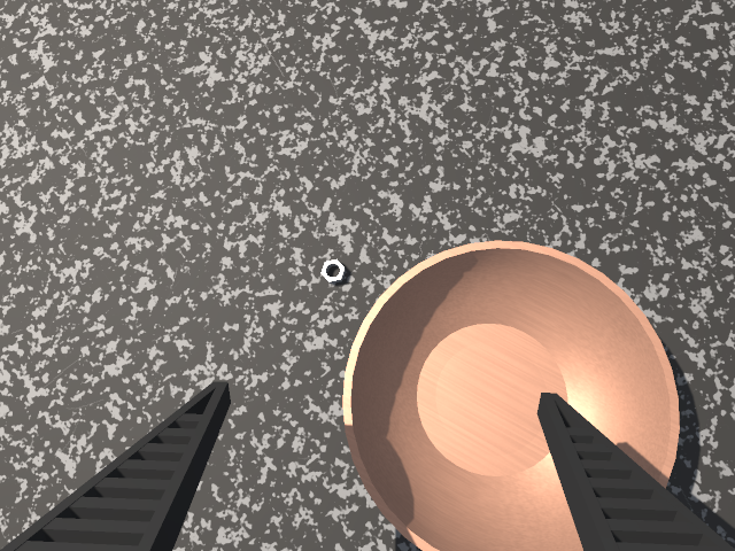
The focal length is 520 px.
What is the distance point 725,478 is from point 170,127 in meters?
0.29

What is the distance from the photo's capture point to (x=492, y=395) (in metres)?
0.22

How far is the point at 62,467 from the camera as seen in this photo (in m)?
0.23

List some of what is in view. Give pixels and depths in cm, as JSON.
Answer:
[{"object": "nut", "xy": [329, 265], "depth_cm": 23.8}, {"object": "bowl", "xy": [481, 386], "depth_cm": 22.3}]

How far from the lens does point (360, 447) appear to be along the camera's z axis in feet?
0.62

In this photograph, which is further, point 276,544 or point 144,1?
point 144,1

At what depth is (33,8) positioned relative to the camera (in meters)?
0.28

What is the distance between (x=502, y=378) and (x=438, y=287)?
0.161 ft

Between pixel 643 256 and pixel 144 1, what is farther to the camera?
pixel 144 1

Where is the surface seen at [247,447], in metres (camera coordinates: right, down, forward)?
(-0.052, 0.075, 0.228)

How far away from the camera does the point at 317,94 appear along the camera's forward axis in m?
0.26

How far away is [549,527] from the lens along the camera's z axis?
0.19 m

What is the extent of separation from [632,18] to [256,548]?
0.30 meters

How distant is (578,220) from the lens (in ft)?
0.78

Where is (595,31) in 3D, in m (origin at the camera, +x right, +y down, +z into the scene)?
(0.112, -0.120, 0.257)

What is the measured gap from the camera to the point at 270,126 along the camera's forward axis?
0.847 ft

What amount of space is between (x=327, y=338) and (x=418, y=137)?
0.345 ft

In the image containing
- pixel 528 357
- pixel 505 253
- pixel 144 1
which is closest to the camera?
pixel 505 253
